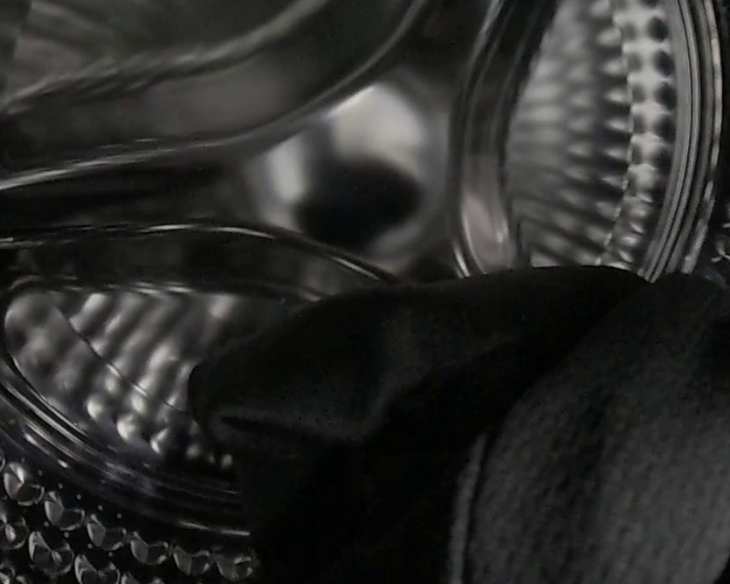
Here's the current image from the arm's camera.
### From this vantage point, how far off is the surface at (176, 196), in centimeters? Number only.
20.3

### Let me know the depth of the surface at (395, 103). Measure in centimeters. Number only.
19.1

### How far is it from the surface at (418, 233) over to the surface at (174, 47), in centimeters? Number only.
13.8

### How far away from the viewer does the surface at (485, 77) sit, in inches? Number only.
7.4

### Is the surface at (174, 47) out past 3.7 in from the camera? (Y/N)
Y

